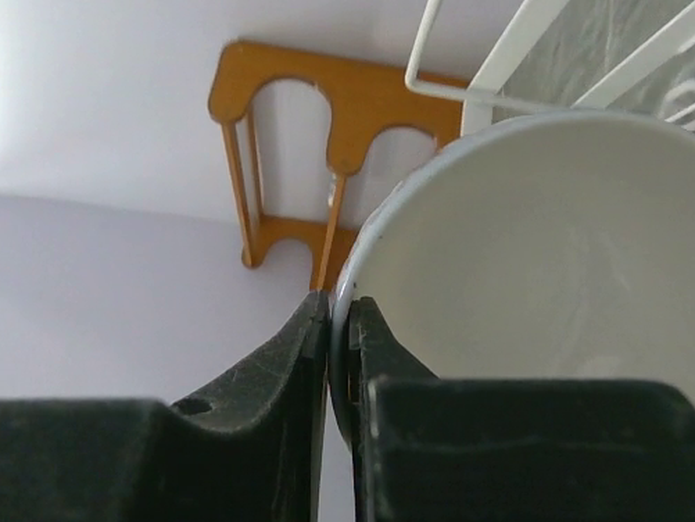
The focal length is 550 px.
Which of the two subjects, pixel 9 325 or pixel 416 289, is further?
pixel 9 325

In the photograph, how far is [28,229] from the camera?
1048 millimetres

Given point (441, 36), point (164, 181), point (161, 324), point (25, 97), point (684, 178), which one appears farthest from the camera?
point (161, 324)

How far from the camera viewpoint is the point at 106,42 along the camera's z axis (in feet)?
2.06

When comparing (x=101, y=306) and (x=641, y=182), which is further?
(x=101, y=306)

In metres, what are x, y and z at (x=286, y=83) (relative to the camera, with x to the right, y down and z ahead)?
(-0.076, -0.221, 0.673)

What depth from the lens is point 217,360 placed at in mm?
999

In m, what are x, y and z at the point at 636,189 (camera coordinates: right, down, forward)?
(0.084, -0.021, 0.155)

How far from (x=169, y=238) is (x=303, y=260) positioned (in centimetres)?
26.0

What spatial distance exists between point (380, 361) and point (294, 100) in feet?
2.15

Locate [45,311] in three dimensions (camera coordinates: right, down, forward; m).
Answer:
(-0.547, 0.091, 1.002)

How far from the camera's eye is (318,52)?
2.008 ft

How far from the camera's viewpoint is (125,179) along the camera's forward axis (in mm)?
954

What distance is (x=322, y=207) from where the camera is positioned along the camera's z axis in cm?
100.3

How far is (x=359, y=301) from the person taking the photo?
13.3cm

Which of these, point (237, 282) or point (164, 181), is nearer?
point (164, 181)

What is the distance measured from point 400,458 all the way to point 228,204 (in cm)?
101.2

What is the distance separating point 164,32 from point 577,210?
572 mm

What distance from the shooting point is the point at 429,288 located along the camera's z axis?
168mm

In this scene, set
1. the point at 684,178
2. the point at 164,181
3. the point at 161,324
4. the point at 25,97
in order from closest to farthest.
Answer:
the point at 684,178 → the point at 25,97 → the point at 164,181 → the point at 161,324

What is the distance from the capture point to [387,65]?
0.62 metres

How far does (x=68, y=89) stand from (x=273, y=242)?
447mm
